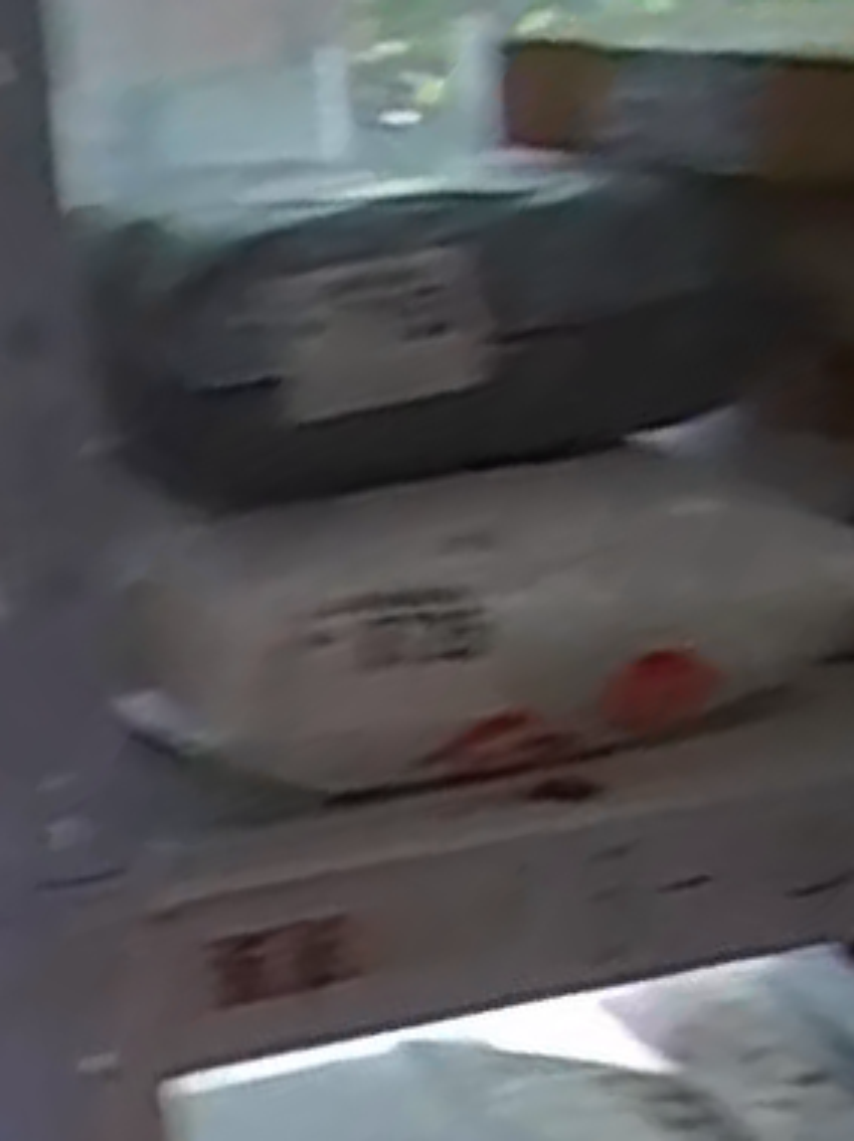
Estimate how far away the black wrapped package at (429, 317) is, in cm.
59.4
